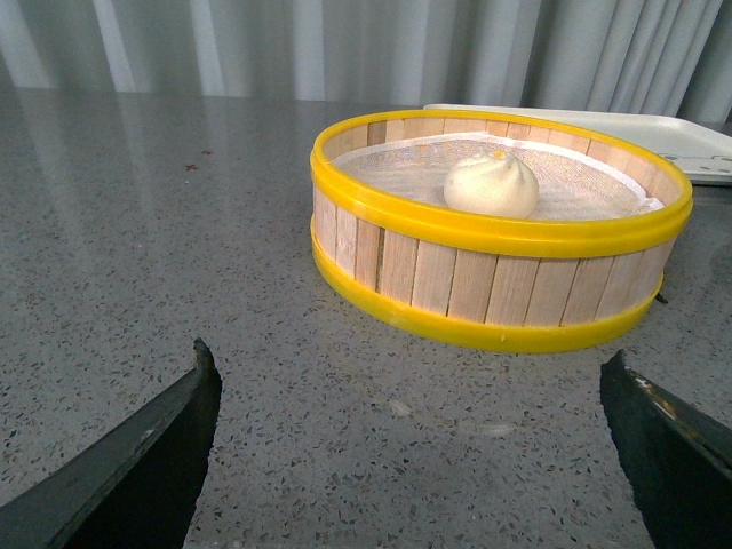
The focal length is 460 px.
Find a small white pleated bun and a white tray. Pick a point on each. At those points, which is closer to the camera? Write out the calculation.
Small white pleated bun: pixel (491, 187), depth ≈ 26.0 cm
White tray: pixel (674, 144), depth ≈ 60.0 cm
Comparison: 26.0 < 60.0
Answer: small white pleated bun
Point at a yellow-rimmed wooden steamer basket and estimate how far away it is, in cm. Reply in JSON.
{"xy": [491, 280], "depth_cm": 19.8}
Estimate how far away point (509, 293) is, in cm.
20.0
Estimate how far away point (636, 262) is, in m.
0.21
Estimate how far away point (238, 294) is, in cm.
25.1
